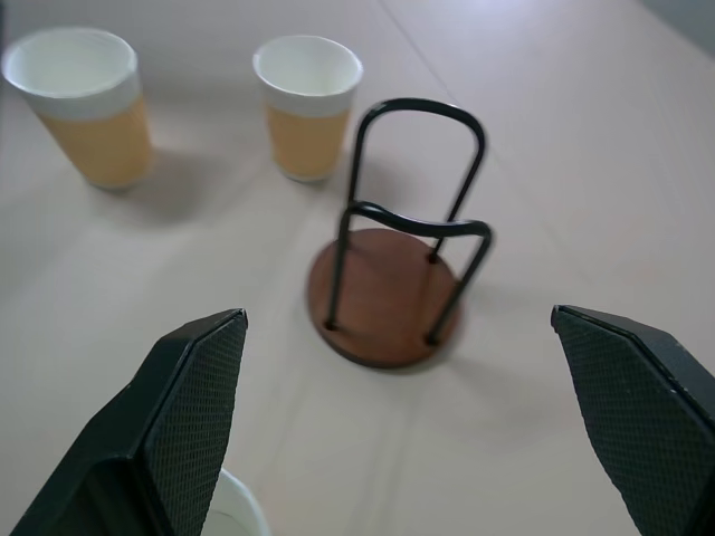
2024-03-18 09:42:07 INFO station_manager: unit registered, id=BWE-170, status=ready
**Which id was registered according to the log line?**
The registered id is BWE-170.

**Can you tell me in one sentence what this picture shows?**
A gripper's two dark fingers reach over a pale surface holding a black wire stand on a round brown base, two white and orange-tan cups, and part of a white round object near the left finger.

**The holder seen at (399, 249) — depth, in inches?**
Depth: 12.3 inches.

**Depth difference? the surface at (456, 60) vs. the surface at (587, 269). (Unit: inches)**
By about 5.1 inches.

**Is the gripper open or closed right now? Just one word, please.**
Open

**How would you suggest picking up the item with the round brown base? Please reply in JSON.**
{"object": "stand with a round brown base and black bent rods", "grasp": "close the fingers on one of the black rods", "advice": "lift slowly and keep the base level, staying clear of the nearby cups"}

